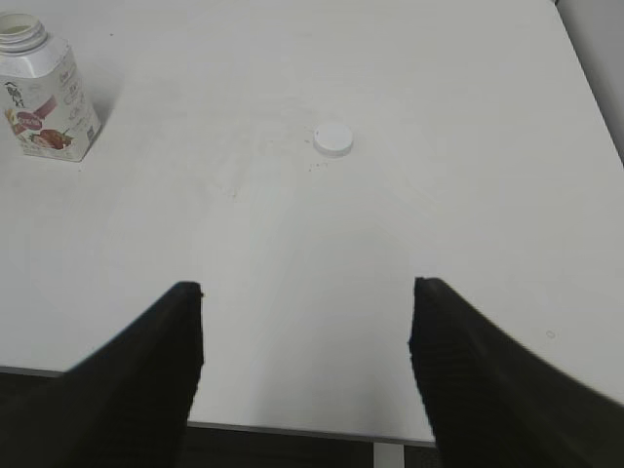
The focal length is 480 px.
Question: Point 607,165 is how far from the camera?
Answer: 19.0 inches

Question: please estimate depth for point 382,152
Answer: 18.6 inches

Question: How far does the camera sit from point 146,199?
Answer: 16.5 inches

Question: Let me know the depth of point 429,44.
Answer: 22.9 inches

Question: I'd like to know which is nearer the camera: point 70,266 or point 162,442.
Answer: point 162,442

